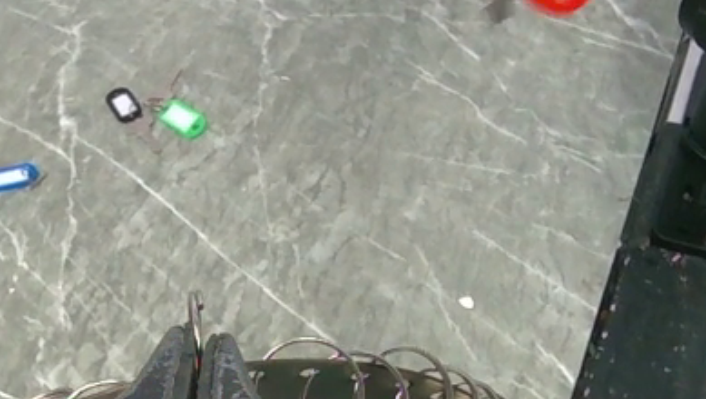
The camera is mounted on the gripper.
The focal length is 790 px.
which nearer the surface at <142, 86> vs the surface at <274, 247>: surface at <274, 247>
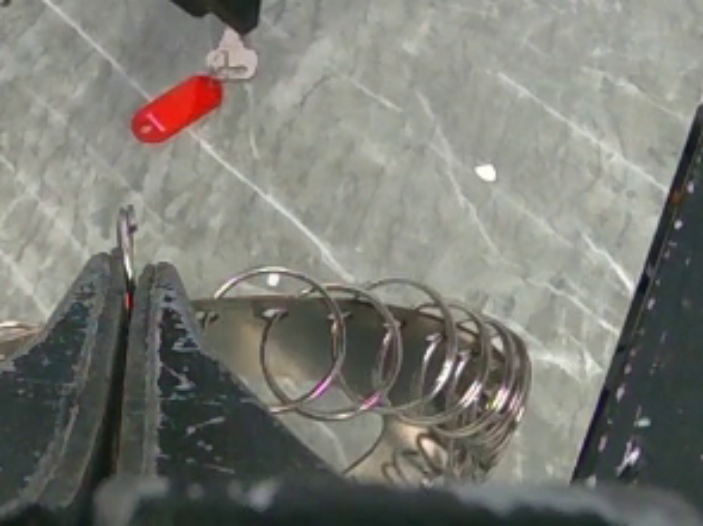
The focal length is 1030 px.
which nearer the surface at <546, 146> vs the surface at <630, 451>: surface at <630, 451>
